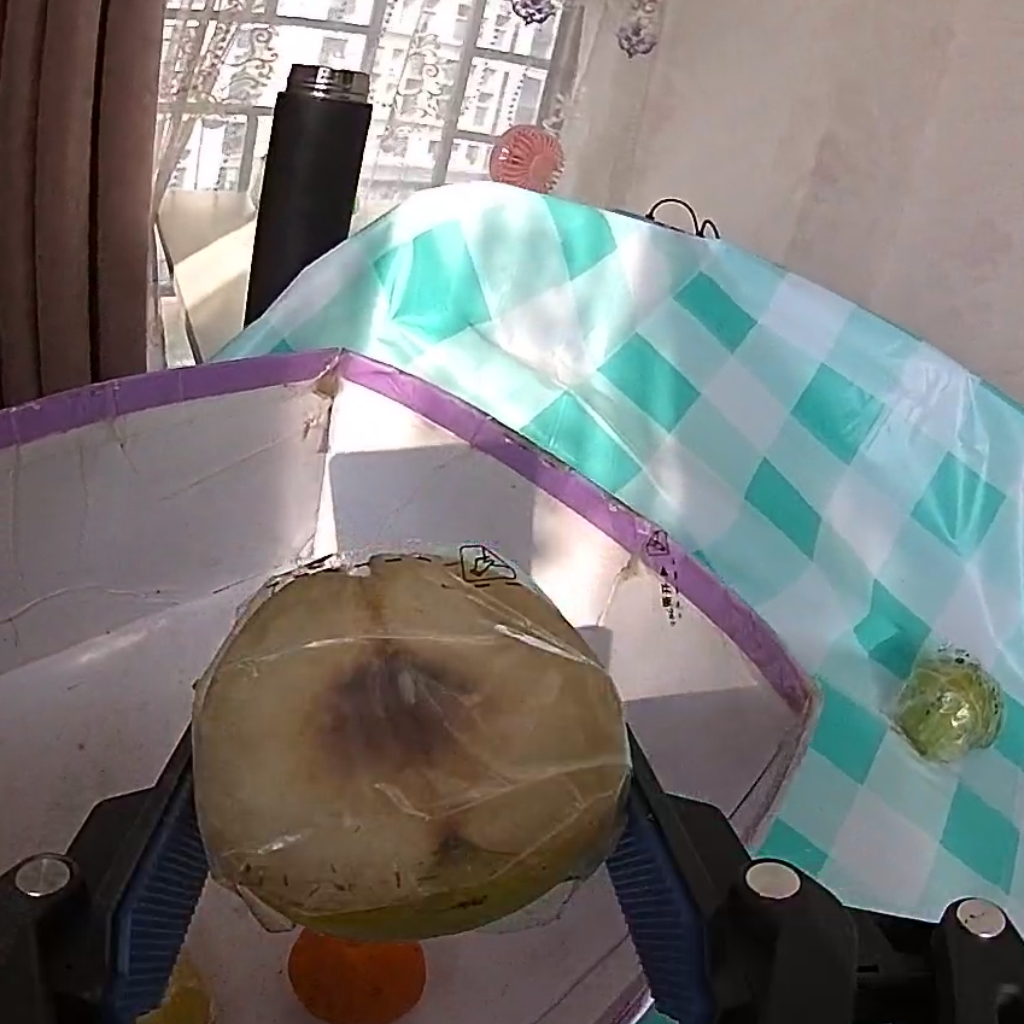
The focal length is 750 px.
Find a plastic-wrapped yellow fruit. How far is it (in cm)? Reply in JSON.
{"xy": [413, 753], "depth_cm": 9.4}
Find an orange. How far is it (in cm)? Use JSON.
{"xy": [345, 982], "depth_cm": 19.0}
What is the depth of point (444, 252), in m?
0.348
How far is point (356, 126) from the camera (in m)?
0.434
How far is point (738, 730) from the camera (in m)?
0.222
